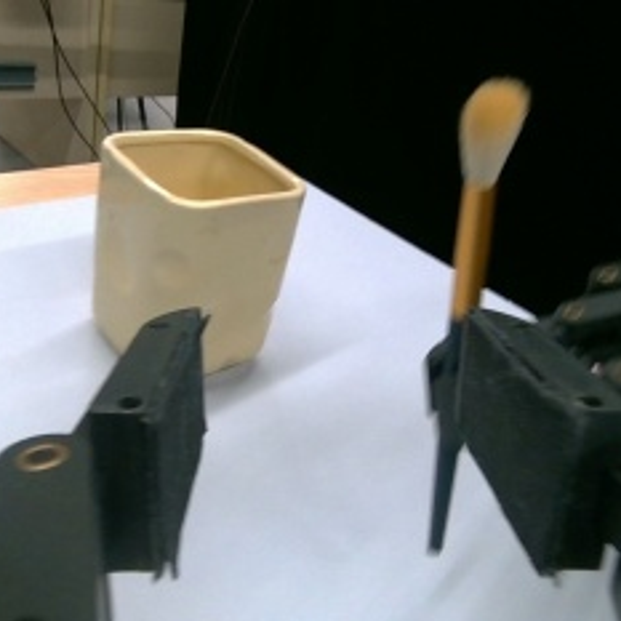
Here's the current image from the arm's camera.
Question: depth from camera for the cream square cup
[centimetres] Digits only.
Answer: 24.1

